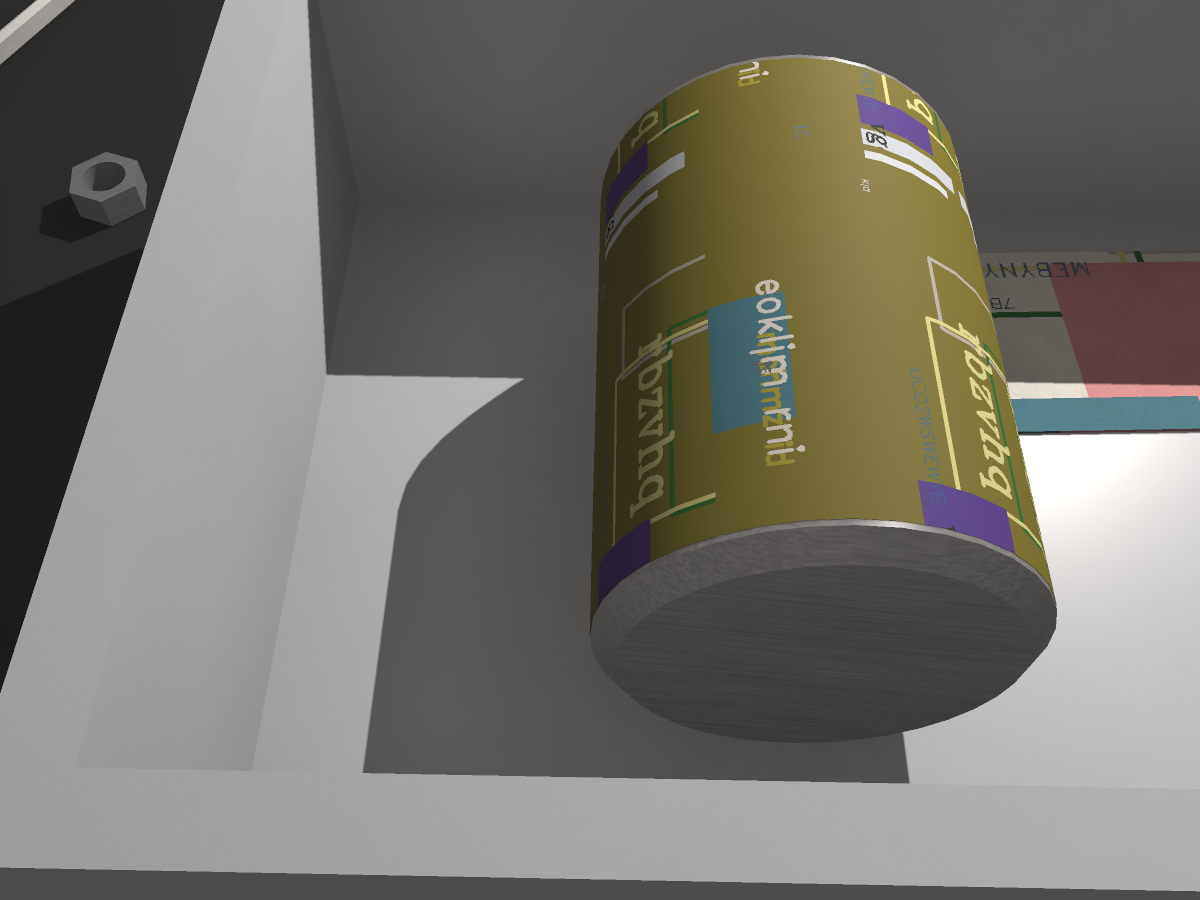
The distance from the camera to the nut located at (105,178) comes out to 0.309 metres.
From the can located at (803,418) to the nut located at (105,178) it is 0.216 metres.
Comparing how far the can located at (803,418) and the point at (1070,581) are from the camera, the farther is the point at (1070,581).
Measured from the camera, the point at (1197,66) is 0.269 metres away.
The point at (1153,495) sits 0.256 metres from the camera.
